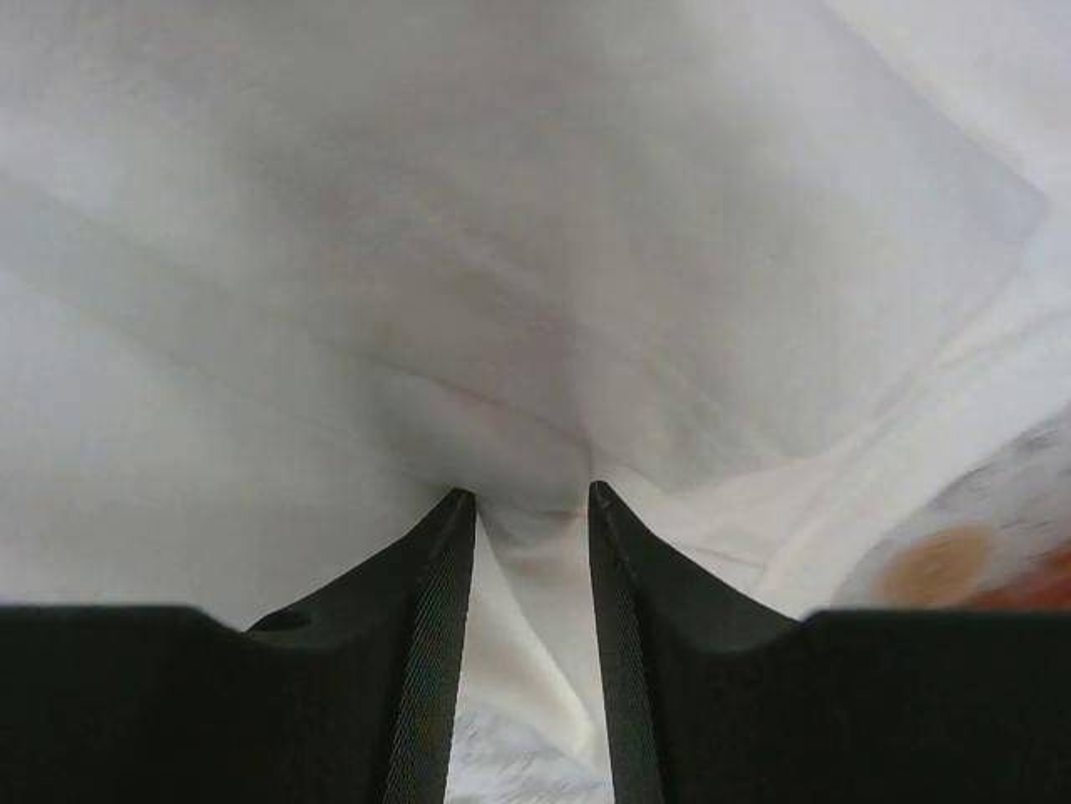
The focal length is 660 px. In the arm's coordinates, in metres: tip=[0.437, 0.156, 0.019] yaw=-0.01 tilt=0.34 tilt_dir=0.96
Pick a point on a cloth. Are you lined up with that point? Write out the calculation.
Cloth: at (347, 260)
Spot straight below the gripper: (525, 477)
Offset right in the image ≈ -0.033 m
Offset up in the image ≈ 0.055 m
Image right, in the arm's axes = (cos(yaw), sin(yaw)) = (cos(-0.01), sin(-0.01)) = (1.000, -0.010)
Image up, in the arm's axes = (-sin(yaw), cos(yaw)) = (0.010, 1.000)
Move = offset right × image right + offset up × image up = -0.033 × (1.000, -0.010) + 0.055 × (0.010, 1.000) = (-0.032, 0.055) m
New position = tip + move = (0.437, 0.156) + (-0.032, 0.055) = (0.405, 0.211) m
Length of the move = √((-0.032)² + 0.055²) = 0.064 m
Lined up (within 0.02 m)? 0.064 ≥ 0.02, so no
